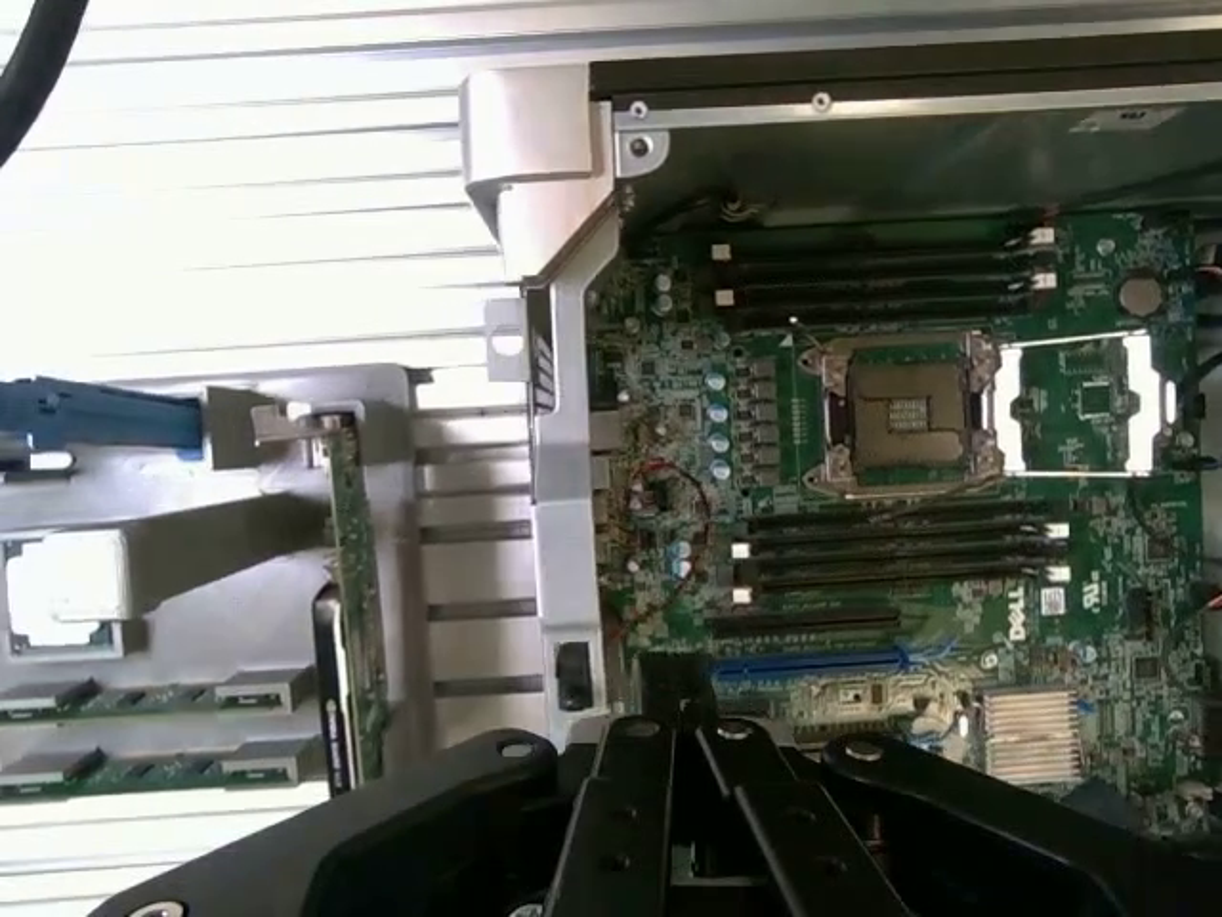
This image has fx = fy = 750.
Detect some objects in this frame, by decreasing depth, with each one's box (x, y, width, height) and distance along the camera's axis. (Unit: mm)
- silver heatsink: [983, 688, 100, 97]; 363 mm
- blue plastic part: [710, 648, 199, 34]; 362 mm
- green expansion card: [588, 214, 621, 619]; 361 mm
- green expansion card: [0, 737, 319, 65]; 352 mm
- green expansion card: [0, 669, 313, 57]; 349 mm
- green expansion card: [315, 422, 73, 369]; 299 mm
- blue plastic part: [0, 376, 204, 75]; 243 mm

